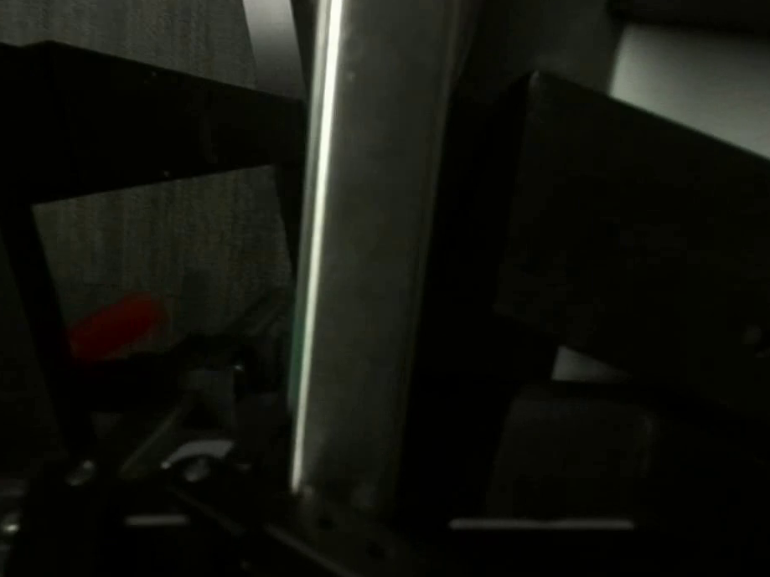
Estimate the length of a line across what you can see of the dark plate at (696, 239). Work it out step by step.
Real span ≈ 4.5 cm
Edge pixels: (652, 375), (740, 150)
Apparent span = √((740 - 652)² + (375 - 150)²) = 242 px
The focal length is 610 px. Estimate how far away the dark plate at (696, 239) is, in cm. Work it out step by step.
Distance from the camera = focal length × real span / apparent span = 610 × 4.5 / 242 = 11.3 cm
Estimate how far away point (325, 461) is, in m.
0.097
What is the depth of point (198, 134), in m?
0.484
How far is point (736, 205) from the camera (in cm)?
11.3
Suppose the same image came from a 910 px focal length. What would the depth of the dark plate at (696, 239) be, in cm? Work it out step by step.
Distance from the camera = focal length × real span / apparent span = 910 × 4.5 / 242 = 16.9 cm
